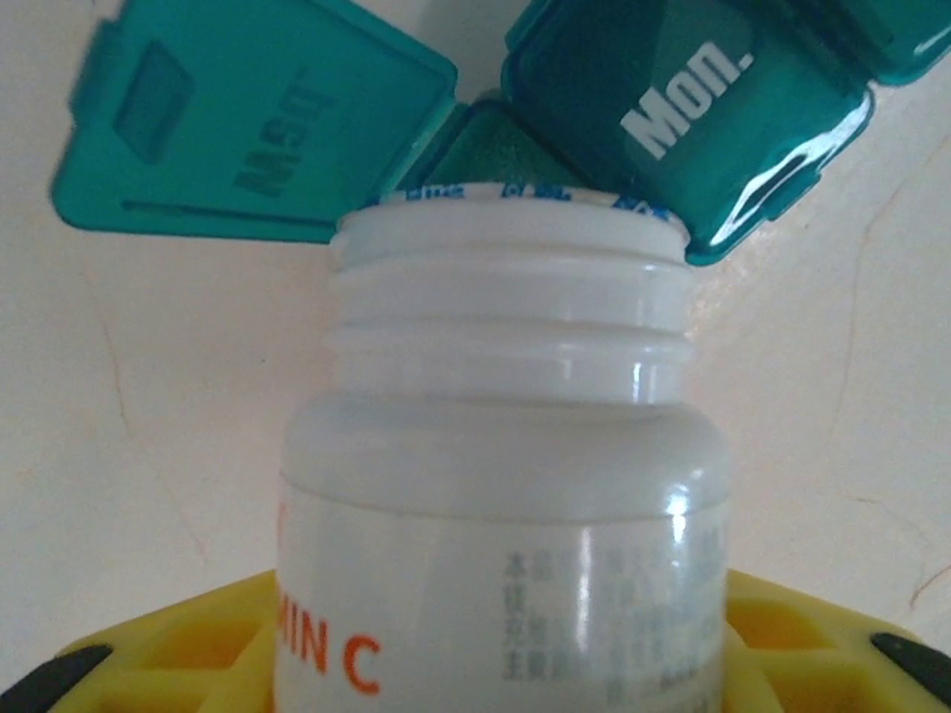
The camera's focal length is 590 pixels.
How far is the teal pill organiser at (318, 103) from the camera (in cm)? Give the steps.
Actual size ≈ 8.6 cm
Edge pixels: (73, 132), (859, 132)
Size in the image = 859 - 73 = 786 px
Distance = focal length * actual size / size in the image = 590 * 8.6 / 786 = 6.5 cm
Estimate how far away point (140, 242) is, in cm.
10.9
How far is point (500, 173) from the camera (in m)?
0.08
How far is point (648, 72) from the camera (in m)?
0.07
